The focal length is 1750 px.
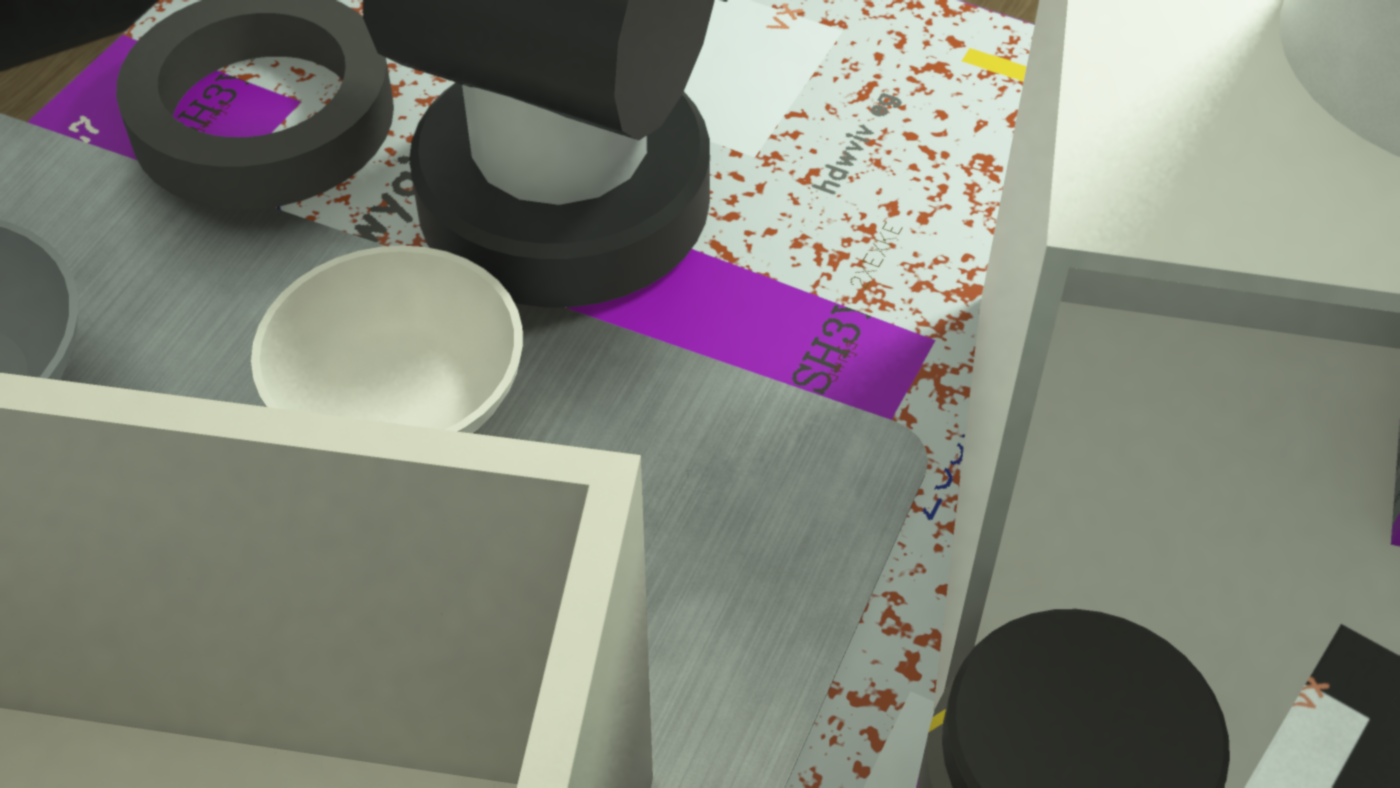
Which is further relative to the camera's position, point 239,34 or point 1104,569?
point 239,34

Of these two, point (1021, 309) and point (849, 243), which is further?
point (849, 243)

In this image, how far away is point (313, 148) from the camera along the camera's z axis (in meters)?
0.690

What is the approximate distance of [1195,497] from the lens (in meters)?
0.612

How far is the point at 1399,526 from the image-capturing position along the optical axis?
592 millimetres

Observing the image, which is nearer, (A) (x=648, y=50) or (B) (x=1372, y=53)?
(B) (x=1372, y=53)

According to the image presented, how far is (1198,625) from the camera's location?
58.0 centimetres

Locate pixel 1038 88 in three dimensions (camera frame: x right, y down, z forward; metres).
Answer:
(0.095, -0.085, 0.491)

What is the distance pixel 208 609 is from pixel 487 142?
22.7 cm

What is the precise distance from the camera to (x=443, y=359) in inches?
25.57

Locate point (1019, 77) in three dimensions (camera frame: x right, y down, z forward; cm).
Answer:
(13.8, -13.6, 75.5)

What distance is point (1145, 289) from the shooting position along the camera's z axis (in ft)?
2.148

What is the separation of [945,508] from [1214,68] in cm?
24.3

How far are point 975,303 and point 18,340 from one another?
0.361m

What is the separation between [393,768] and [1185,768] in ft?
0.809

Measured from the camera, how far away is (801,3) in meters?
0.785

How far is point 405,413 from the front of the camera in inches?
24.95
